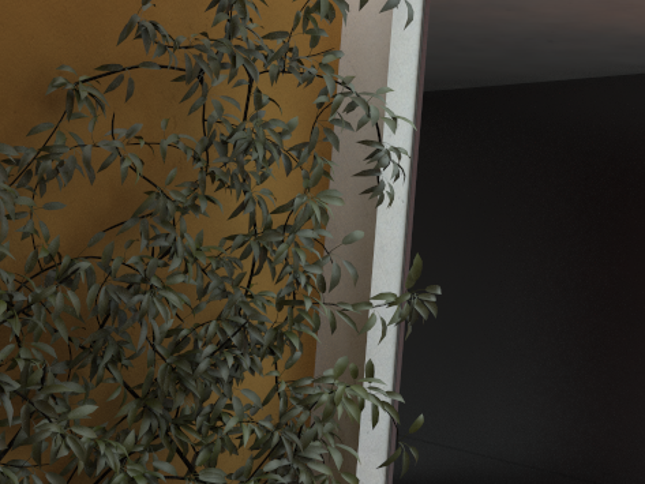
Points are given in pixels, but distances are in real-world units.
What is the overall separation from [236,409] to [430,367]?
4.89 meters

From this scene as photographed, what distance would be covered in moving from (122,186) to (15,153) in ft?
1.77

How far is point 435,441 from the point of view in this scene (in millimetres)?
8050

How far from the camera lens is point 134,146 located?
11.3ft

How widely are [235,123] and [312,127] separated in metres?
0.30

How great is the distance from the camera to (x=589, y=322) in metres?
7.04

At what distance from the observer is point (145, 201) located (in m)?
3.16

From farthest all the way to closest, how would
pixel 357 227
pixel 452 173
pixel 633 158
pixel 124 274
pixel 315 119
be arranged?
pixel 452 173, pixel 633 158, pixel 357 227, pixel 315 119, pixel 124 274

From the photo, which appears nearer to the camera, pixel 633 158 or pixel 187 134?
pixel 187 134

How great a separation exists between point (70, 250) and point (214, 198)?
412mm

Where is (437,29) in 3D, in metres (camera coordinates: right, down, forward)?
(0.58, -1.09, 6.15)

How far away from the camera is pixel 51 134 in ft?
10.4

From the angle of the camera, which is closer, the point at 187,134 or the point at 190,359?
the point at 190,359

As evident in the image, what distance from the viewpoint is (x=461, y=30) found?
612 centimetres

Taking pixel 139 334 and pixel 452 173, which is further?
pixel 452 173

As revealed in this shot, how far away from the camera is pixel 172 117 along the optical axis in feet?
11.5

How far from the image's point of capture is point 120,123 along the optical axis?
3.41m

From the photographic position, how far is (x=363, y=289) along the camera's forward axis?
3667mm

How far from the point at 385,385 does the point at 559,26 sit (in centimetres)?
274

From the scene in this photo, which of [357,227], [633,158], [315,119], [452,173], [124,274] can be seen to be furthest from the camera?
[452,173]

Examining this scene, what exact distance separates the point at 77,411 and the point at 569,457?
475 cm

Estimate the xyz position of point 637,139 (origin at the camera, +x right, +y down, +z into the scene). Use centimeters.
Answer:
(182, -59, 685)

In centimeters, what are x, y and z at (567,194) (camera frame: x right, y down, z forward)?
(149, -29, 725)
